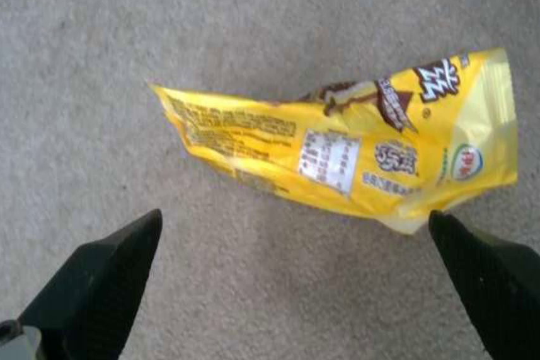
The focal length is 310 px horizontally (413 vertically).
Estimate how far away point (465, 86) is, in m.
0.154
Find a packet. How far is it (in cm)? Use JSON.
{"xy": [351, 153], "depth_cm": 17.5}
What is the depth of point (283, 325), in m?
0.178
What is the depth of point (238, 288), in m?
0.190
